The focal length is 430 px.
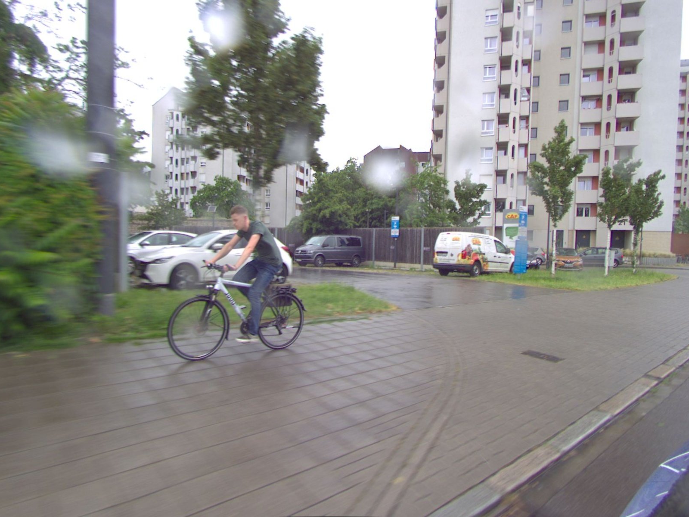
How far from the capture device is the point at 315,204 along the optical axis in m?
29.9

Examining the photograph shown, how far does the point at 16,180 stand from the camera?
464cm

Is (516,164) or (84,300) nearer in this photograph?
(84,300)

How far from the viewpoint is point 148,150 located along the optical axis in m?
10.6

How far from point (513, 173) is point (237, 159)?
40.6 meters

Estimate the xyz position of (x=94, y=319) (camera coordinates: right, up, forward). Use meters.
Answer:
(-3.32, -0.78, 5.60)

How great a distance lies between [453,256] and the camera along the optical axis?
689 inches

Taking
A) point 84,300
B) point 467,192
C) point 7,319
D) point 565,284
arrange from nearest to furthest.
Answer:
point 7,319 → point 84,300 → point 565,284 → point 467,192

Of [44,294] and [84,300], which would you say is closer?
[44,294]

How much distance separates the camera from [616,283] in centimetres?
1617

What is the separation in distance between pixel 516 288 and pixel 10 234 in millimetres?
12546

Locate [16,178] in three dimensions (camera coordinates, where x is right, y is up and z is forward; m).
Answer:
(-3.65, 0.86, 4.63)

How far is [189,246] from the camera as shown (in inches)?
398

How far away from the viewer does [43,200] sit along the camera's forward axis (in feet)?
15.9

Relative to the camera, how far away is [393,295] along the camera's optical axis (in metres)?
10.5

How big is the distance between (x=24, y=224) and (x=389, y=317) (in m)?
5.60

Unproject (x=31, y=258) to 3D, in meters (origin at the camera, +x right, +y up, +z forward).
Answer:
(-3.34, 0.00, 4.45)

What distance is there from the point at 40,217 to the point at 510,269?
1811cm

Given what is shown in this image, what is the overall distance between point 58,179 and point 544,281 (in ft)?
48.2

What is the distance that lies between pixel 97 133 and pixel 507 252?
17.1 metres

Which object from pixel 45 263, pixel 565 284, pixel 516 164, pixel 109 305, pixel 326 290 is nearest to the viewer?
pixel 45 263

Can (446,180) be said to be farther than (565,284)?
Yes

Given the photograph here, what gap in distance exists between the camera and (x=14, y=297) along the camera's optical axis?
14.8ft
